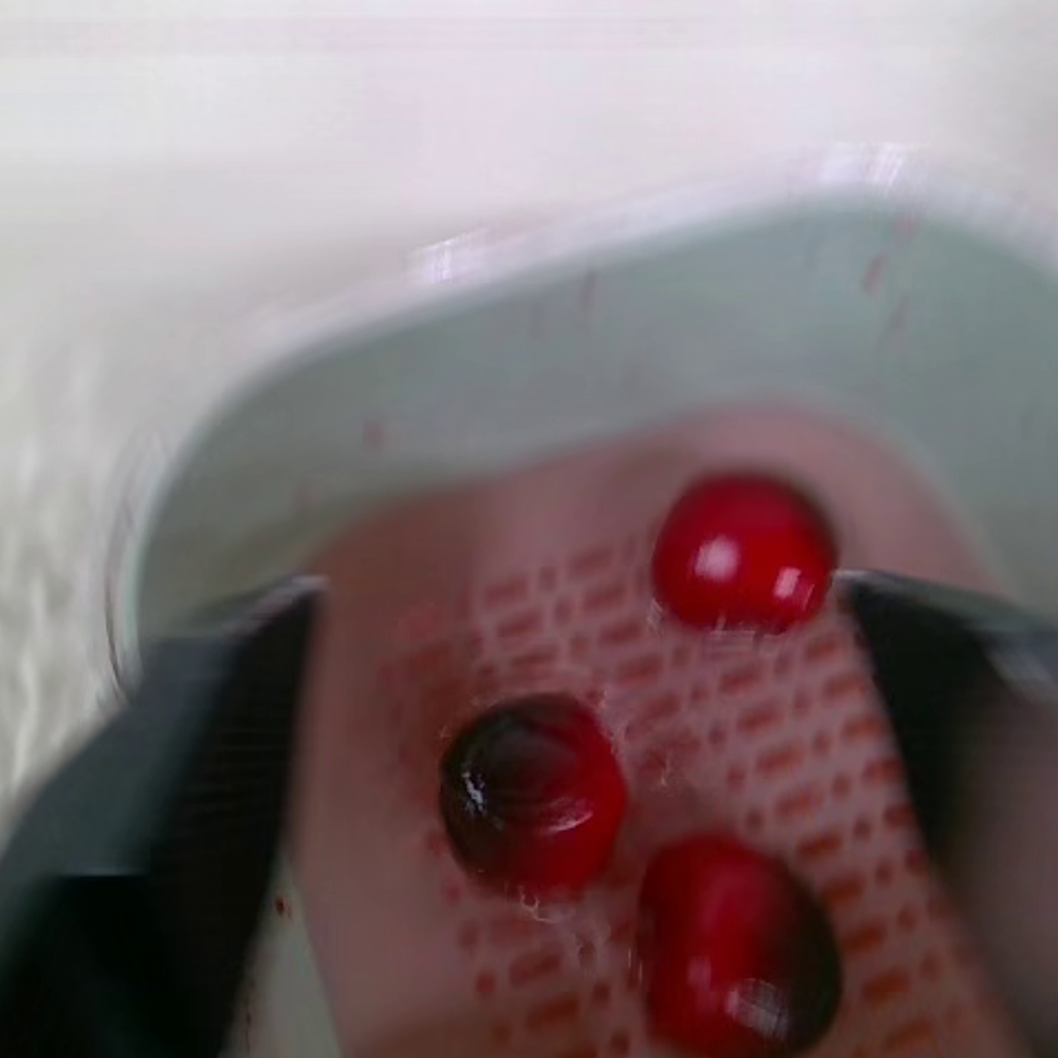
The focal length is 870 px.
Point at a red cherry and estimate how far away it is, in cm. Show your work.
Location: (742, 554)
Opposite edges: (654, 549), (835, 556)
Apparent size = √((835 - 654)² + (556 - 549)²) = 181 px
True size ≈ 3.2 cm
Distance from the camera = focal length × true size / apparent size = 870 × 3.2 / 181 = 15.4 cm
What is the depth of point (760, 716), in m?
0.156
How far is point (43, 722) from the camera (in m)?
0.165
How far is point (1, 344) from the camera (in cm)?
20.1
